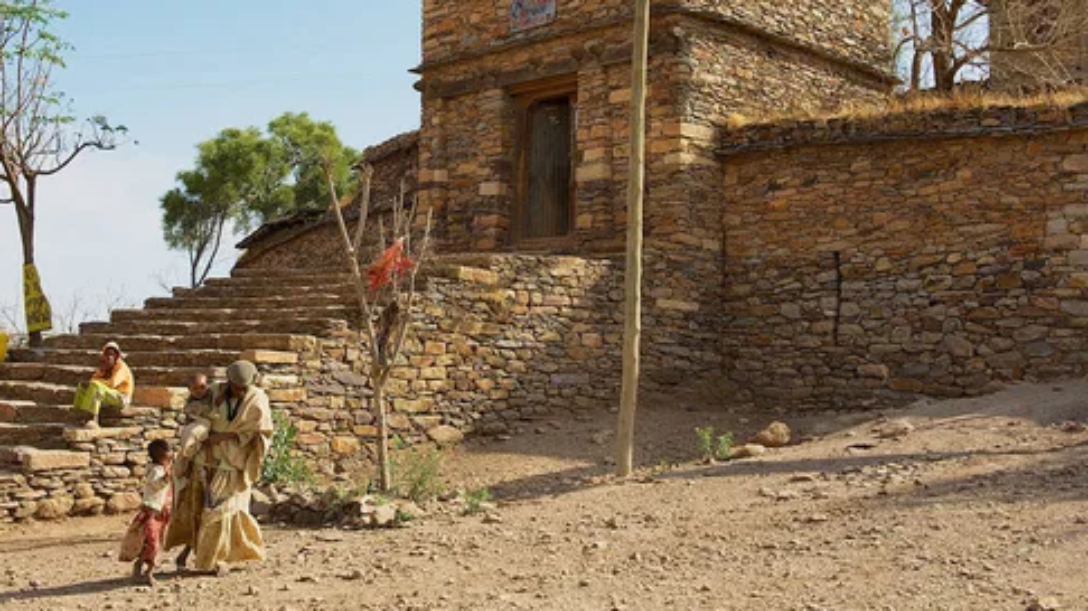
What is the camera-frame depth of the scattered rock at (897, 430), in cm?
1046.1
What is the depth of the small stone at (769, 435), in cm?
1110.2
